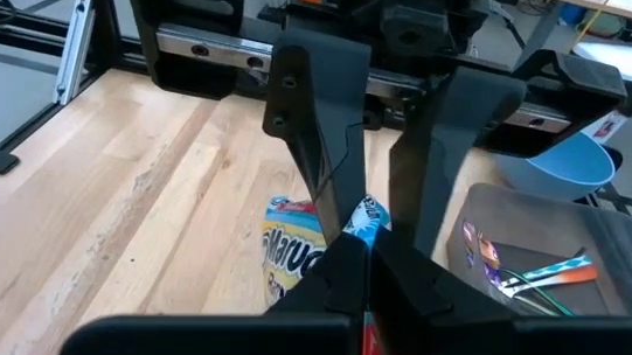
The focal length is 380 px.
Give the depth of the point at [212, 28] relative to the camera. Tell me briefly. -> Maybe 14.1 centimeters.
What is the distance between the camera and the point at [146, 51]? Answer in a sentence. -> It's 14.5 centimeters away.
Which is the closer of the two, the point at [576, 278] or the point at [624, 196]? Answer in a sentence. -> The point at [576, 278] is the nearer one.
